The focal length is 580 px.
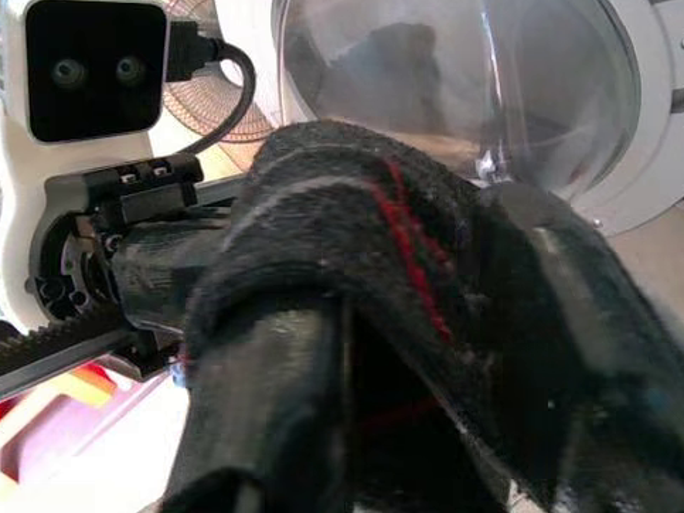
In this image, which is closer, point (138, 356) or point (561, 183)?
point (138, 356)

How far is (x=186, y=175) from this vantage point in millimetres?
164

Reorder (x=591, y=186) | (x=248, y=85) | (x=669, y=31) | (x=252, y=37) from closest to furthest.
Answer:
1. (x=248, y=85)
2. (x=669, y=31)
3. (x=591, y=186)
4. (x=252, y=37)

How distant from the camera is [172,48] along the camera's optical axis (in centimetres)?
17.3

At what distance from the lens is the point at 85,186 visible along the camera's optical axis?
0.477ft

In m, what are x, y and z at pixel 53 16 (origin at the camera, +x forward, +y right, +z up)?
(0.137, -0.069, 0.058)

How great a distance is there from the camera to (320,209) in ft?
0.204

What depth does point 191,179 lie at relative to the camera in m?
0.166

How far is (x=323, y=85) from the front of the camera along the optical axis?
1.659ft

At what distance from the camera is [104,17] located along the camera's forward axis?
0.146 meters

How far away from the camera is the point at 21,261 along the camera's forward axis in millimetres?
165

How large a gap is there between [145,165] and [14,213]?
0.130ft

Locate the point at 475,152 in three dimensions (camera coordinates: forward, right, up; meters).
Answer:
(0.443, 0.105, 0.082)

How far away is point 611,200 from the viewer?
435 millimetres

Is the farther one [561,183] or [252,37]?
[252,37]

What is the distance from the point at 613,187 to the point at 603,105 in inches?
2.74

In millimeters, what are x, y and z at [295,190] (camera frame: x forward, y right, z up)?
(65, -5, 8)

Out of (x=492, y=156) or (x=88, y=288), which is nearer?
(x=88, y=288)

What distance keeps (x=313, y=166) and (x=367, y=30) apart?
424 mm

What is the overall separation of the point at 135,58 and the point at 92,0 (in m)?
0.019

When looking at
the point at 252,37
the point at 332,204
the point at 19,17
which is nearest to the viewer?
the point at 332,204

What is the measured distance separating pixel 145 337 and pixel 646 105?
0.379 meters

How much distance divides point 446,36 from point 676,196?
0.224 m
